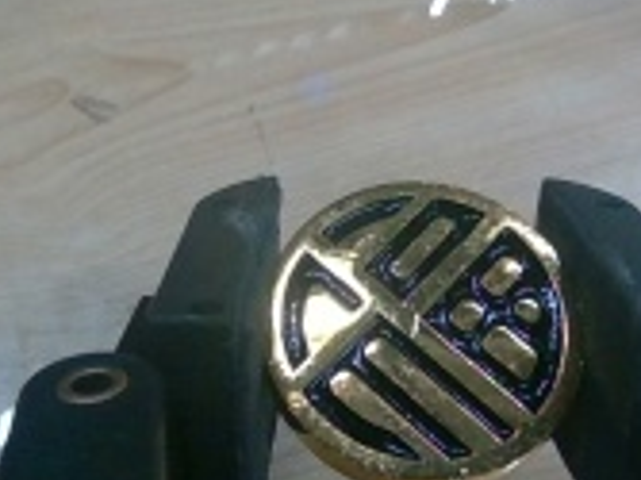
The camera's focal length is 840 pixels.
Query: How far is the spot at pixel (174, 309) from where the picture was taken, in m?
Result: 0.078 m, roughly.
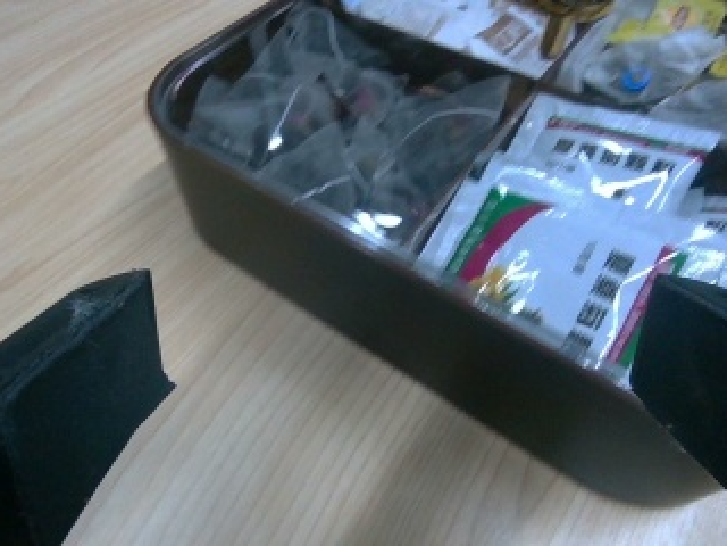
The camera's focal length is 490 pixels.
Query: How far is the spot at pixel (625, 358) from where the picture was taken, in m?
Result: 0.145 m, roughly.
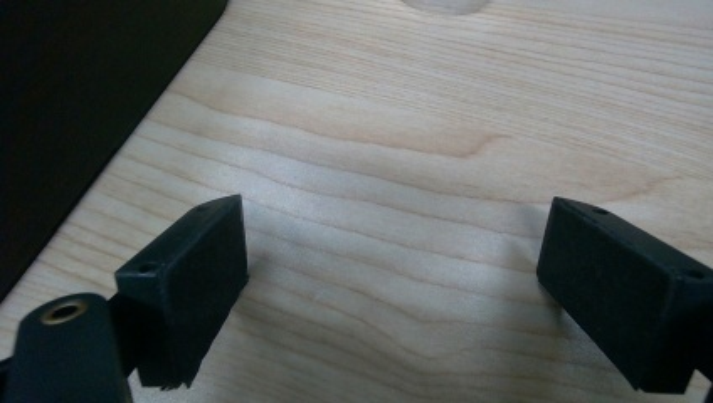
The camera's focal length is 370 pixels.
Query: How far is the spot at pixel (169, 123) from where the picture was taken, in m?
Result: 0.125 m, roughly.
